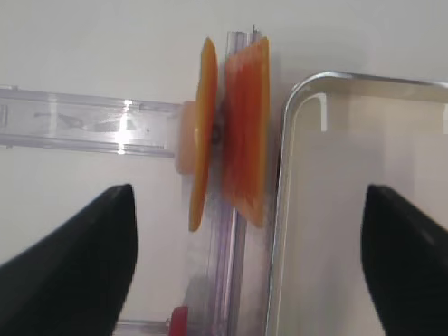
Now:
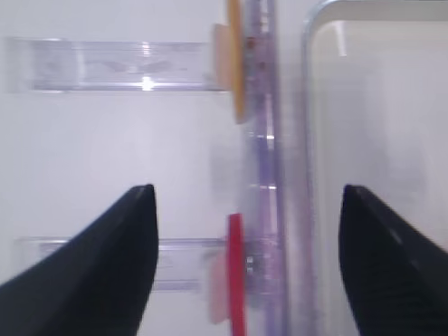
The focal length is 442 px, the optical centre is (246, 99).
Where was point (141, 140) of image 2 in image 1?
hidden
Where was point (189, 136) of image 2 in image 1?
[147, 206]
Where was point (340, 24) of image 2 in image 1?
[325, 96]
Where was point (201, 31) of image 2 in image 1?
[171, 90]
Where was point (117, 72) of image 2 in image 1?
[72, 128]
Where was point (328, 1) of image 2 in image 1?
[316, 76]
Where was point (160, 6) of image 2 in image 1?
[128, 59]
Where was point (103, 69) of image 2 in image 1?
[57, 124]
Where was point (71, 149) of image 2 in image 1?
[12, 212]
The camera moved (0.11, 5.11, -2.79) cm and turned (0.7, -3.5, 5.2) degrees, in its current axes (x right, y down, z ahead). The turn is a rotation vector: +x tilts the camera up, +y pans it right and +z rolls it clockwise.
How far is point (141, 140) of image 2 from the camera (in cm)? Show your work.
Same point in image 1: hidden, so can't triangulate
Depth: about 31.7 cm
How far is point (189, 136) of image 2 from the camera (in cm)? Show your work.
Same point in image 1: (147, 206)
Lens distortion: small
Without the rotation = (147, 206) rotated by (-0.7, 3.5, -5.2) degrees = (185, 218)
Disparity in y = 218 - 136 = 82 px
Pixels from centre = 218 - 99 = 119 px
Depth = (focal length * move down - pixels from centre * move ahead) / disparity = (442 * 5.11 - 119 * (-2.79)) / 82 = (2258.62 - (-332.01)) / 82 = 2590.63 / 82 = 31.6 cm
